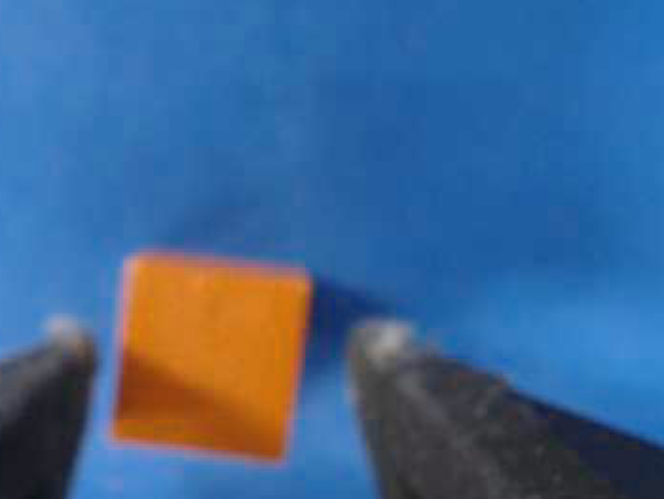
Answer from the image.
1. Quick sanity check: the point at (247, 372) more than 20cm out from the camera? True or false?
False.
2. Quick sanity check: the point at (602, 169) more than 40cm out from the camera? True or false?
False.
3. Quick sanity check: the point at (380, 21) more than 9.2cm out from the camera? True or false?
True.
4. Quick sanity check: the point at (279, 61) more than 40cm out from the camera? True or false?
False.
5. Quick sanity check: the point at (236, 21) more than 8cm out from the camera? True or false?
True.
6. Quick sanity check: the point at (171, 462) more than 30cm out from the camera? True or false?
False.
